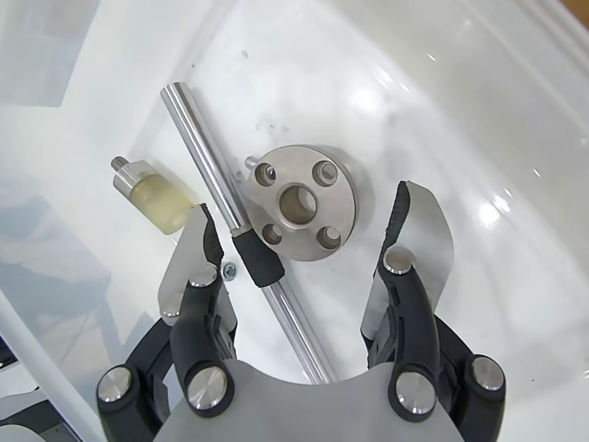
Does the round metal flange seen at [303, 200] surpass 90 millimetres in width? No.
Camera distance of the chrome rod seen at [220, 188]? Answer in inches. 6.5 inches.
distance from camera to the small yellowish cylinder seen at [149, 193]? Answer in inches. 6.8 inches.
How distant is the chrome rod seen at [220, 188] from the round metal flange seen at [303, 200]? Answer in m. 0.050 metres.
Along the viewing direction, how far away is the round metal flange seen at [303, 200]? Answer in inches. 5.9 inches.
